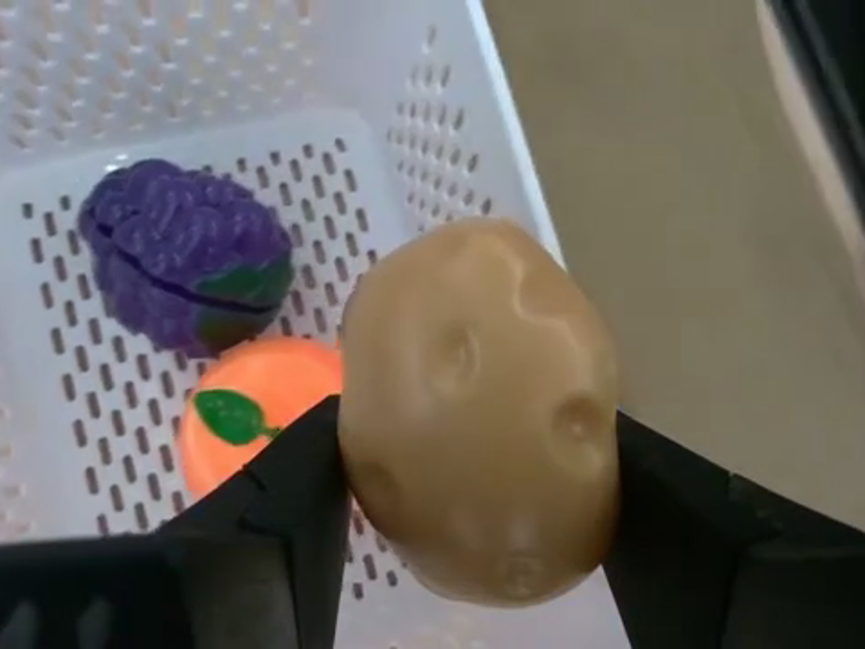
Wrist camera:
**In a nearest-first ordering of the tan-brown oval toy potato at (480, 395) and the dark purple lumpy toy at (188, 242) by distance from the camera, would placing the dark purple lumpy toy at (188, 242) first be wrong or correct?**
wrong

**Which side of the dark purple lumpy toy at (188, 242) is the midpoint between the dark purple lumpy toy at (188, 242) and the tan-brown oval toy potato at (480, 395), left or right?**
right

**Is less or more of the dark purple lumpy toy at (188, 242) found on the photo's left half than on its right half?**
more

